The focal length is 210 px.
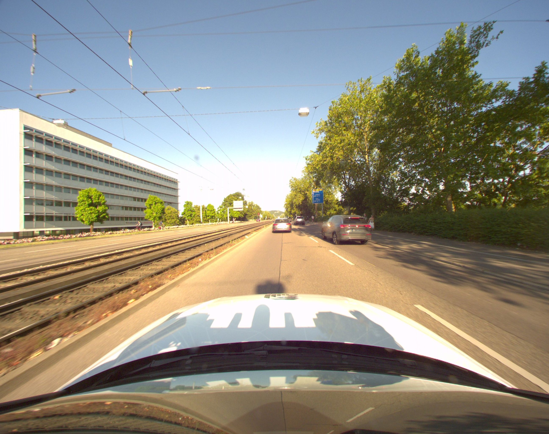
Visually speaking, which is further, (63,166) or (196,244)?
(63,166)

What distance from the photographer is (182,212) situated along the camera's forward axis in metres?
53.2

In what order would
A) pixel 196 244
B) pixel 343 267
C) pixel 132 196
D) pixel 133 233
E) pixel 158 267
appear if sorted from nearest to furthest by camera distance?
pixel 343 267 < pixel 158 267 < pixel 196 244 < pixel 133 233 < pixel 132 196

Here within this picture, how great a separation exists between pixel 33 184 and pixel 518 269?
70.7 meters

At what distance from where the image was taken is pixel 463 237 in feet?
35.0

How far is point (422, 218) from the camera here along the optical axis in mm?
14105

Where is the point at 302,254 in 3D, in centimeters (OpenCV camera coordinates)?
(95, 154, 821)

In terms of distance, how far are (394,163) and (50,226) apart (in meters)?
68.8

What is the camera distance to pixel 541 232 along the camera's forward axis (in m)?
7.66

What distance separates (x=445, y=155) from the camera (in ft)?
42.4

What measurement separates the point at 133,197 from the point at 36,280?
80079mm

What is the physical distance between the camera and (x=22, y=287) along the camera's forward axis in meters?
5.25

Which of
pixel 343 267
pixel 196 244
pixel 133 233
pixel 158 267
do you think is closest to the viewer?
pixel 343 267

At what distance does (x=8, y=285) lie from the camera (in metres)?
5.81

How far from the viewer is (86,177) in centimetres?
5526

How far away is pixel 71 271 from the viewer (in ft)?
21.6

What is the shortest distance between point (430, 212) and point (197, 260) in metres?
16.2

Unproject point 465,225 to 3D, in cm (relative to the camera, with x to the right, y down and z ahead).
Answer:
(972, 50, 1069)

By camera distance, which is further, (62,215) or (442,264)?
(62,215)

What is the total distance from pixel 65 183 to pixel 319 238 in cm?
6656

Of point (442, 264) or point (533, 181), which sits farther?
point (533, 181)

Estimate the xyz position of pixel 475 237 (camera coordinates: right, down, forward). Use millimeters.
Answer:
(9938, 1093, 10337)

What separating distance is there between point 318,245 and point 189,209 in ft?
162
